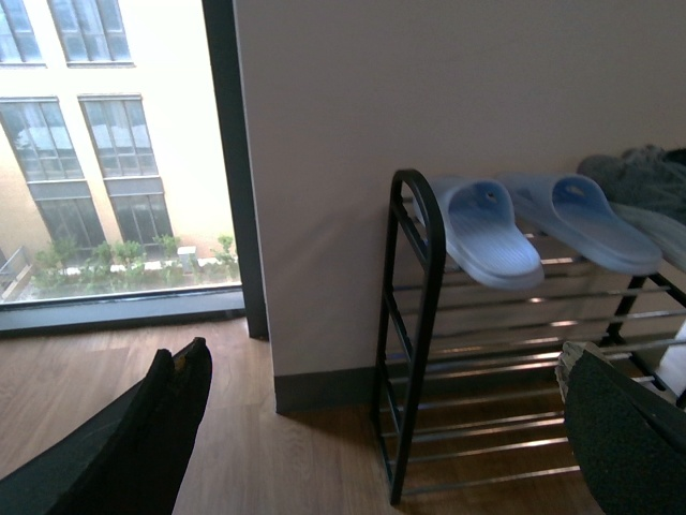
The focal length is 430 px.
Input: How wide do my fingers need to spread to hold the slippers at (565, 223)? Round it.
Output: I'd estimate 8 centimetres.
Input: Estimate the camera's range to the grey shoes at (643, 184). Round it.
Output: Roughly 52 centimetres.
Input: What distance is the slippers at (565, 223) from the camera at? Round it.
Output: It's roughly 50 centimetres from the lens.
